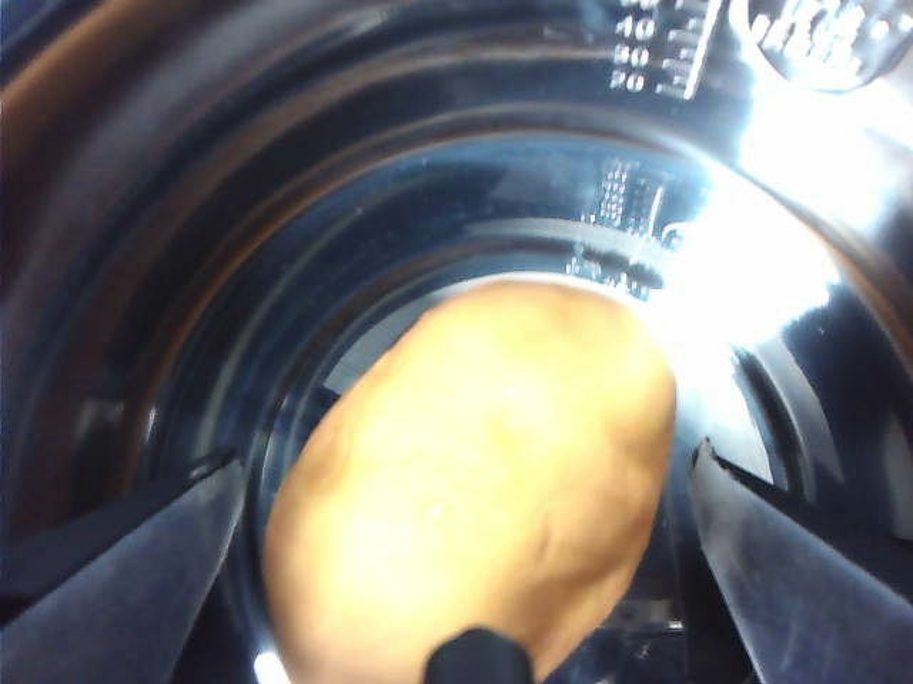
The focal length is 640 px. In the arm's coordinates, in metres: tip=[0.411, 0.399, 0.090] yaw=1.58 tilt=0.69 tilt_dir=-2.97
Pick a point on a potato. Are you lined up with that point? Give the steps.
Potato: pixel (477, 470)
Where the gripper would land, going straight down: (467, 463)
Gap right in the image ≈ 0.007 m
Gap up in the image ≈ -0.006 m
Image right, in the arm's axes = (cos(yaw), sin(yaw)) = (cos(1.58), sin(1.58)) = (-0.009, 1.000)
Image up, in the arm's axes = (-sin(yaw), cos(yaw)) = (-1.000, -0.009)
Move = gap right × image right + gap up × image up = 0.007 × (-0.009, 1.000) + (-0.006) × (-1.000, -0.009) = (0.006, 0.007) m
New position = tip + move = (0.411, 0.399) + (0.006, 0.007) = (0.417, 0.406) m
Distance to move = √(0.006² + 0.007²) = 0.009 m
Lined up (within 0.02 m)? 0.009 < 0.02, so yes
